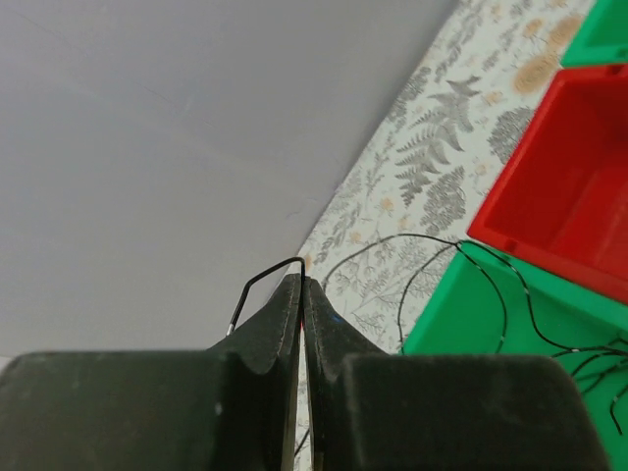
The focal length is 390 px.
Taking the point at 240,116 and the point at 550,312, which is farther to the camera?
the point at 240,116

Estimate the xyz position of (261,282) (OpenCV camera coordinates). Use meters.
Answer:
(-0.069, 0.067, 0.599)

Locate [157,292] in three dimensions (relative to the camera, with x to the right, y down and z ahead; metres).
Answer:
(-0.212, 0.077, 0.547)

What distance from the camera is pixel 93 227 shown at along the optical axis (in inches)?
18.63

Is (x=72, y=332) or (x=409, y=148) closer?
(x=409, y=148)

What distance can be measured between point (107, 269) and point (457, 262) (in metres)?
0.443

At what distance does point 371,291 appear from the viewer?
0.428m

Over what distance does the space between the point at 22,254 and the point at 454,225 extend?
0.497 meters

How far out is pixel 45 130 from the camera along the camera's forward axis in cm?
40.8

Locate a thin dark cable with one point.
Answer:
[251,282]

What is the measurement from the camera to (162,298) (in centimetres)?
55.4

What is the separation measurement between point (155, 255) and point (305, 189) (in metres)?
0.223

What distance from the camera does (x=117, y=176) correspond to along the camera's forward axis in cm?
45.3

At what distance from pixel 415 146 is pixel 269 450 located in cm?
43.7

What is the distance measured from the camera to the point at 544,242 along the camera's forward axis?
0.893 ft

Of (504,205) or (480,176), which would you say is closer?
(504,205)

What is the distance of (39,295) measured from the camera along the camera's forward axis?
1.621 ft

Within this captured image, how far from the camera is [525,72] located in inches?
14.08
